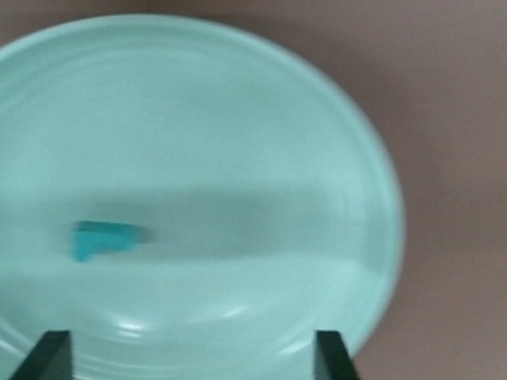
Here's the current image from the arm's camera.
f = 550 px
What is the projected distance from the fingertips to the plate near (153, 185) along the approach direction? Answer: Around 70 mm
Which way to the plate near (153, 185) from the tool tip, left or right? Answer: Left
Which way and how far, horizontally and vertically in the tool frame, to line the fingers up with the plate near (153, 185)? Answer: Left 21 mm, up 40 mm
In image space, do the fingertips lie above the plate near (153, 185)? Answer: No
